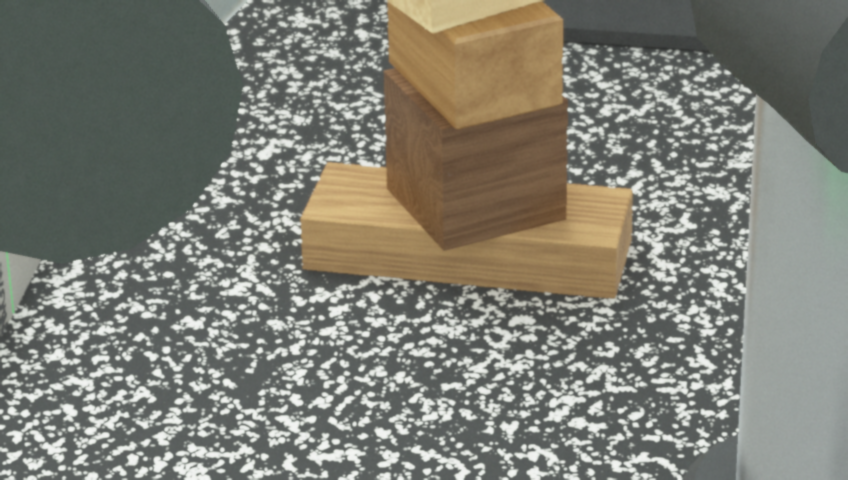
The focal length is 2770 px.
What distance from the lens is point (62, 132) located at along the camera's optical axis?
0.504 metres

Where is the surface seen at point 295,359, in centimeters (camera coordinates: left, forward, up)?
(4.4, 95.1, -4.1)

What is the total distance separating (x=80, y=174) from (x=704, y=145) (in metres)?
0.592

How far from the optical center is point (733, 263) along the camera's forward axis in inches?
39.39

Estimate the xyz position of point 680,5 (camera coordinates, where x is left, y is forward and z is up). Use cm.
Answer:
(-10.7, 115.7, 9.8)

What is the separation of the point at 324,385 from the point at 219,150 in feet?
1.390

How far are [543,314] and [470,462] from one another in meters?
0.092

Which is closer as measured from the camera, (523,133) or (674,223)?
(523,133)

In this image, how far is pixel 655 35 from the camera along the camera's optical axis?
114.0 centimetres

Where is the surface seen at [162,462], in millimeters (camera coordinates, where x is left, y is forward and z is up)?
(85, 901, -72)

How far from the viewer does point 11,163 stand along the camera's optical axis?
1.649 ft

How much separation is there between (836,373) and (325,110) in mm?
375

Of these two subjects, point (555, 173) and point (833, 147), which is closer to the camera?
point (833, 147)

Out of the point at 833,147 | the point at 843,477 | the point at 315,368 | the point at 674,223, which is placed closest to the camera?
the point at 833,147

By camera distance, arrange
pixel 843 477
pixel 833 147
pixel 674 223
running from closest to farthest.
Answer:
pixel 833 147 → pixel 843 477 → pixel 674 223

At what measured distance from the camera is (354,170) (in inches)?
40.08

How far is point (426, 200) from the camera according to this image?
97.2 centimetres

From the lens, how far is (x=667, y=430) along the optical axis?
91.2 centimetres

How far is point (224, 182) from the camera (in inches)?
41.60

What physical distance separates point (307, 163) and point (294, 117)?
38 mm

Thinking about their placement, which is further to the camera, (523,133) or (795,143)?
(523,133)

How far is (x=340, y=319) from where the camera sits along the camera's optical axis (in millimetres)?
973

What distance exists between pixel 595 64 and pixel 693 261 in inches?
6.19
